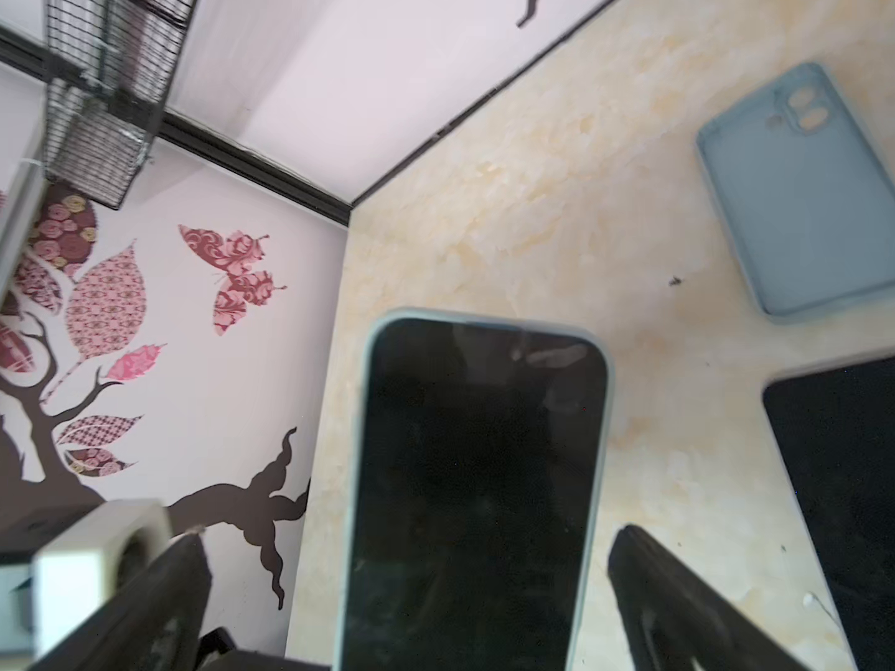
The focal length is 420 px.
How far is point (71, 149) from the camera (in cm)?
58.7
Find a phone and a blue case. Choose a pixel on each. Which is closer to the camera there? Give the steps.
Phone: pixel (486, 395), depth: about 12.1 cm
Blue case: pixel (826, 234), depth: about 24.1 cm
Depths: 12.1 < 24.1
Closer: phone
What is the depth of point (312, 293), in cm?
79.6
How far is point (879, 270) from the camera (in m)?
0.221
